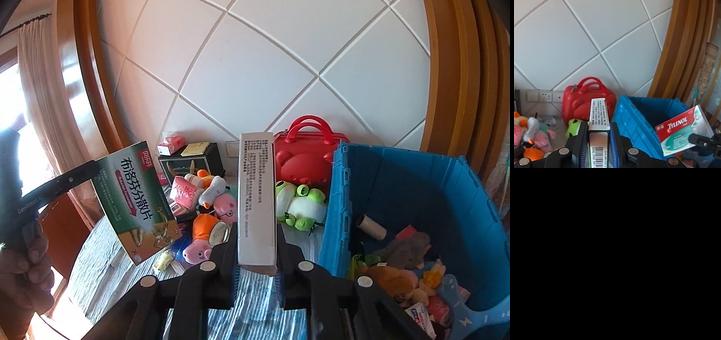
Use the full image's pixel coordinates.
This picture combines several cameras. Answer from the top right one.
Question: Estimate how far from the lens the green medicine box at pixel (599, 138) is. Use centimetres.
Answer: approx. 10 centimetres

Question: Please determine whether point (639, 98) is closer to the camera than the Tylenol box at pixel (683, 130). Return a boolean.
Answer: false

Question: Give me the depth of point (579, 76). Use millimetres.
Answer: approx. 772 millimetres

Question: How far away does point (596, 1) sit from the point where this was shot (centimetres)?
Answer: approx. 63 centimetres

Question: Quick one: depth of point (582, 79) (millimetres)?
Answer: approx. 726 millimetres

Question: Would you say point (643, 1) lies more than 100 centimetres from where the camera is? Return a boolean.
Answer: false

